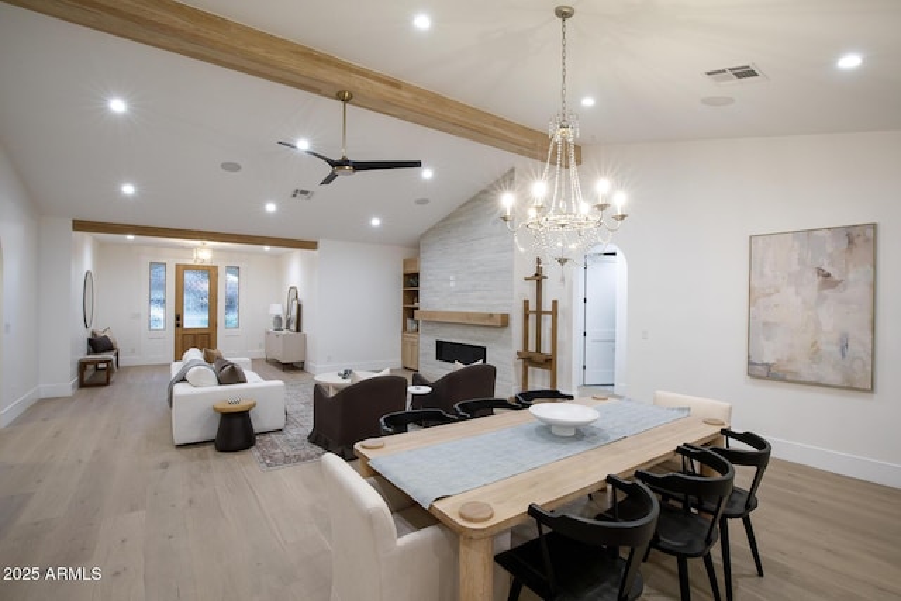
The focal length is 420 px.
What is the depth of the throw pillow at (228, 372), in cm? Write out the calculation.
Opposite edges: (215, 372), (244, 372)
Physical size ≈ 31.9 cm
Size in the image = 244 − 215 = 29 px
Depth = focal length × physical size ÷ size in the image = 420 × 31.9 ÷ 29 = 462.0 cm
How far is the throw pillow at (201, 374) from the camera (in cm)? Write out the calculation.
Opposite edges: (185, 377), (216, 375)
Physical size ≈ 32.1 cm
Size in the image = √((216 − 185)² + (377 − 375)²) = 31 px
Depth = focal length × physical size ÷ size in the image = 420 × 32.1 ÷ 31 = 434.9 cm
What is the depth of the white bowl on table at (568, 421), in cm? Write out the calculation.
Opposite edges: (531, 413), (600, 414)
Physical size ≈ 37.4 cm
Size in the image = √((600 − 531)² + (414 − 413)²) = 69 px
Depth = focal length × physical size ÷ size in the image = 420 × 37.4 ÷ 69 = 227.7 cm
